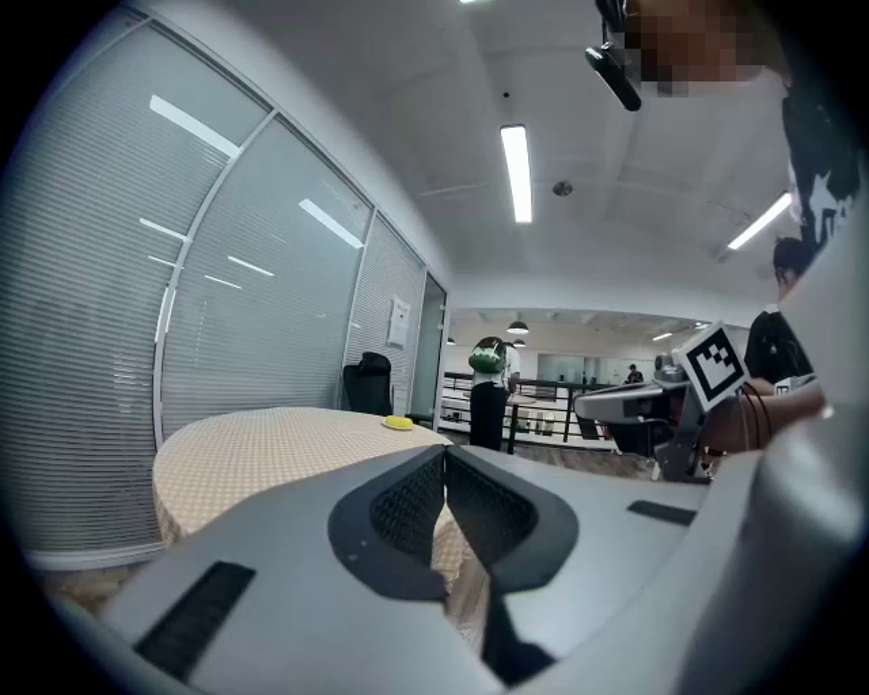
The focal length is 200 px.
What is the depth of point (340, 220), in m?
1.28
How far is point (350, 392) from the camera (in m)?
1.32
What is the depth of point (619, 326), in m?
3.92
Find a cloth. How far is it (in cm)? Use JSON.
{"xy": [486, 397], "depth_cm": 191.2}
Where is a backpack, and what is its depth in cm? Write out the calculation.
Pixel: (486, 359)
Opposite edges: (470, 355), (505, 355)
Span in the image = 505 - 470 = 35 px
Real span ≈ 34.1 cm
Depth = focal length × real span / span in the image = 200 × 34.1 / 35 = 194.9 cm
